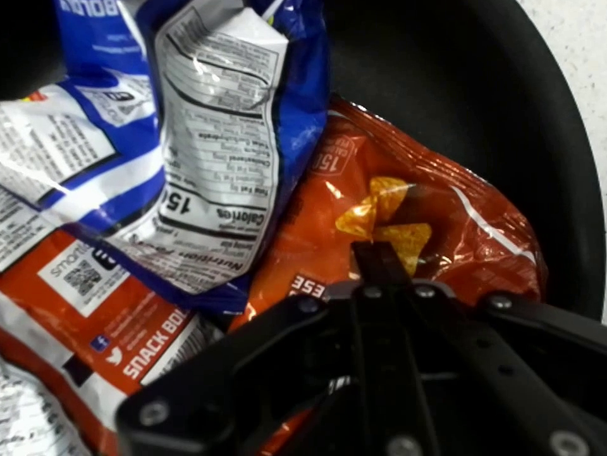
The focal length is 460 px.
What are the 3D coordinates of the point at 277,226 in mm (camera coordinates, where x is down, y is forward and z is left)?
(-1, 182, 10)

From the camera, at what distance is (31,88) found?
186mm

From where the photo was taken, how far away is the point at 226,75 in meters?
0.159

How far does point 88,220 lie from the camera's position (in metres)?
0.144

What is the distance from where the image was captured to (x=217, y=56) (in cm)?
15.6

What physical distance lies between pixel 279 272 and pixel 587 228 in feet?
0.385

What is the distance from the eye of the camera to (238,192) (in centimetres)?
15.8

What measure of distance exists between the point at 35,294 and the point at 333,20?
0.162 metres

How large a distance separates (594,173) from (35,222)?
8.11 inches

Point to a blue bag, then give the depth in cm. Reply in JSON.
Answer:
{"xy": [221, 139], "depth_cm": 15.7}

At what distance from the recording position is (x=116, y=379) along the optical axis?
16.4 cm

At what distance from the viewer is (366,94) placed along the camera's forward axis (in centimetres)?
21.4

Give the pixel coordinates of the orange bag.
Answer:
[468, 266]

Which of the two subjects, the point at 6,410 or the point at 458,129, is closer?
the point at 6,410

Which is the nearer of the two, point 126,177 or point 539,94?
point 126,177

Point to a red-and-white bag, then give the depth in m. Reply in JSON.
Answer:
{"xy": [38, 266], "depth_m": 0.163}

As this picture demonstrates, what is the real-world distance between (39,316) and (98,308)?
0.064 feet

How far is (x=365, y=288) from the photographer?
12.1cm

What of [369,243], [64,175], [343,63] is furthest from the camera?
[343,63]

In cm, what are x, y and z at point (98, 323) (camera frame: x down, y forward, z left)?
(3.5, 16.9, 7.6)
